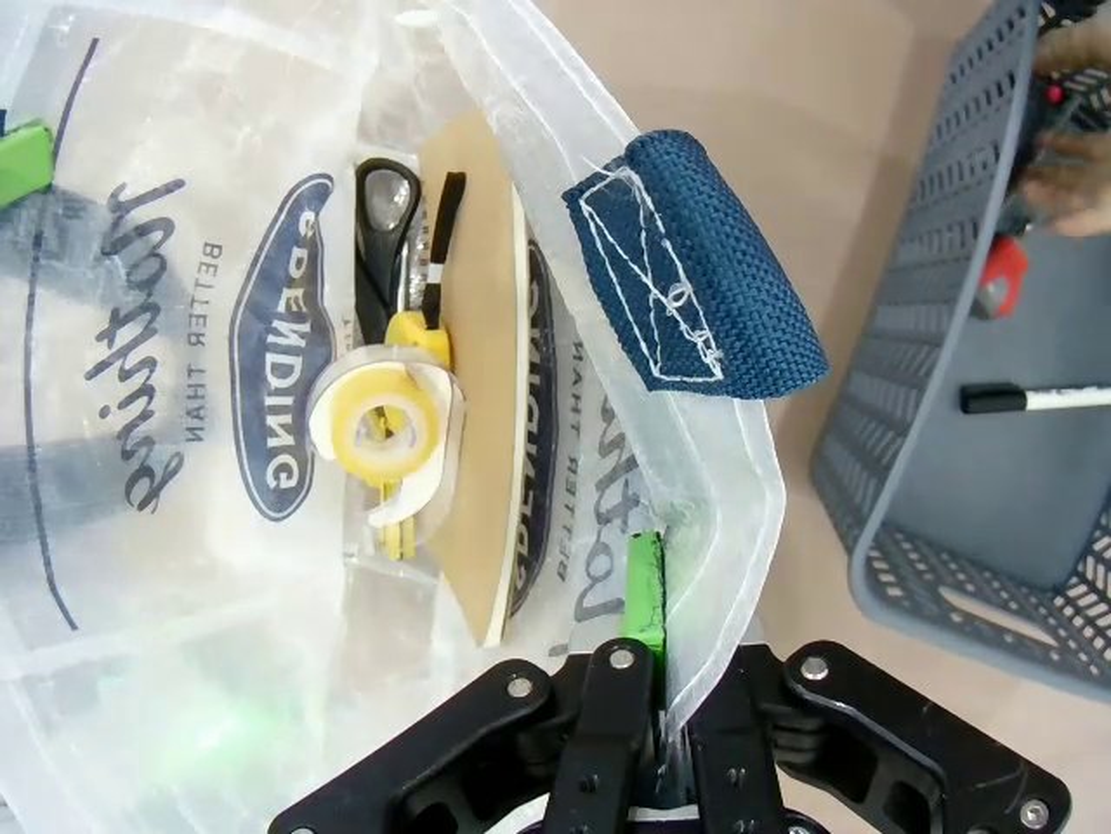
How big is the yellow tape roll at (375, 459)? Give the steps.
Actual size: about 3.9 cm
Opposite edges: (385, 369), (385, 483)
Apparent size = 483 - 369 = 114 px
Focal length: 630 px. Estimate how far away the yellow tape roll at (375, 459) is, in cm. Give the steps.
Depth = focal length * actual size / apparent size = 630 * 3.9 / 114 = 21.6 cm
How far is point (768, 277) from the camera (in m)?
0.092
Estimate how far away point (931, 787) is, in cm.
6.8
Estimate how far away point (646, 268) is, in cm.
10.3
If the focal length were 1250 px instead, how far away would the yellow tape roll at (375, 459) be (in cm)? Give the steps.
Depth = focal length * actual size / apparent size = 1250 * 3.9 / 114 = 42.8 cm
